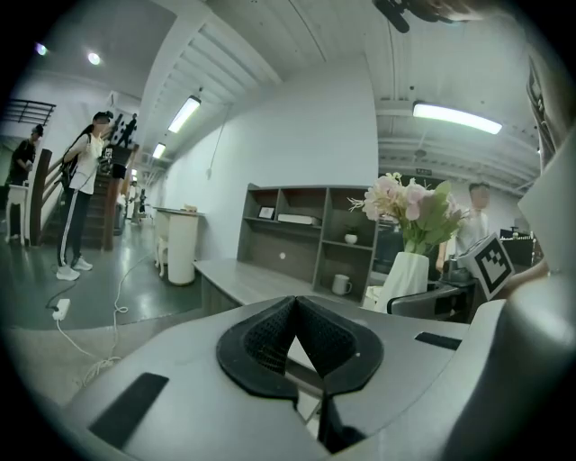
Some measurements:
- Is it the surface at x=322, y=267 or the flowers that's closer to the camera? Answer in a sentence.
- It looks like the flowers is nearer.
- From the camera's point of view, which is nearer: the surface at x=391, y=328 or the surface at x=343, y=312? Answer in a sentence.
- The surface at x=391, y=328 is closer to the camera.
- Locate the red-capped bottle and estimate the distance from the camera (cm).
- This photo doesn't show any red-capped bottle.
